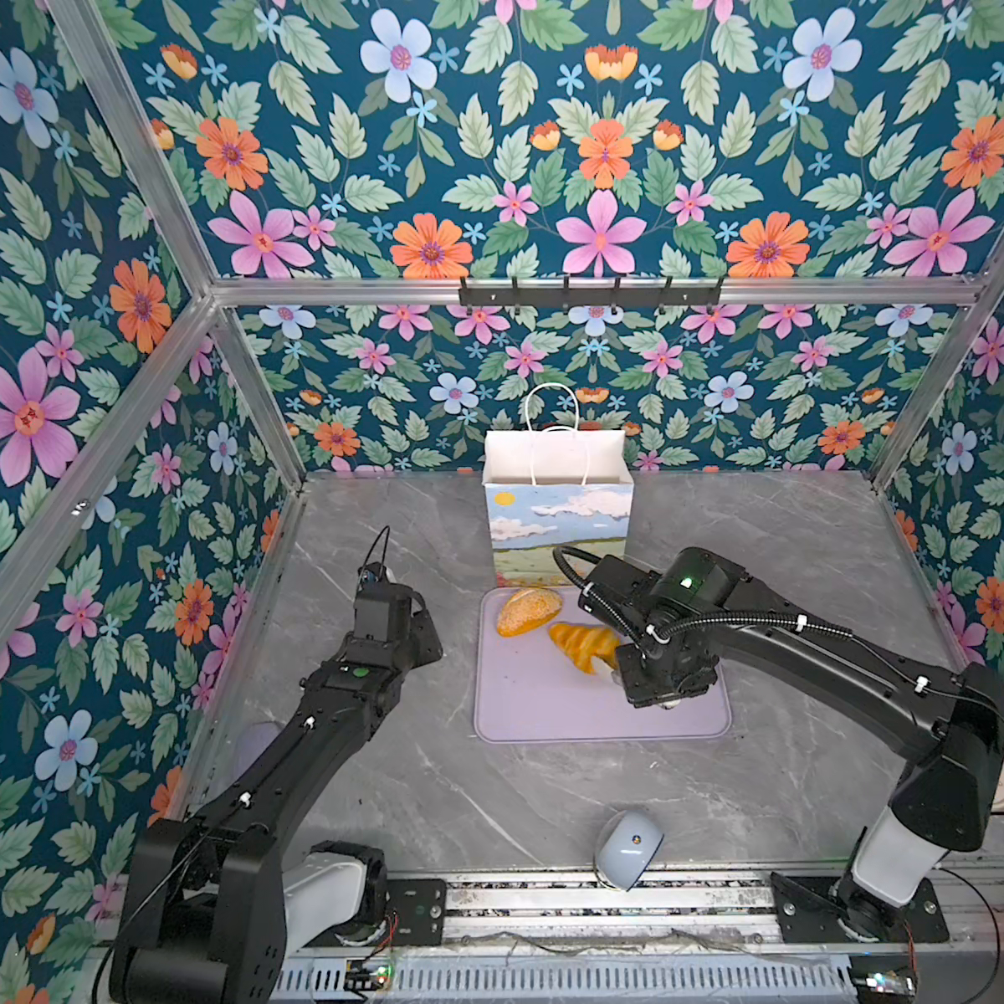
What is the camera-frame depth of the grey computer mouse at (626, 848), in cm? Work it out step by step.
Real size ≈ 8.6 cm
Opposite edges: (606, 880), (645, 815)
Apparent size = √((645 − 606)² + (880 − 815)²) = 76 px
Focal length ≈ 610 px
Depth = focal length × real size / apparent size = 610 × 8.6 / 76 = 69.0 cm
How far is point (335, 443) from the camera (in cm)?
121.8
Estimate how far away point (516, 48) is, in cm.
71.8
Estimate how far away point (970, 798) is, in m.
0.429
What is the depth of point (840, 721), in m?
0.915
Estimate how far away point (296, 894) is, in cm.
53.1
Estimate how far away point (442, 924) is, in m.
0.751
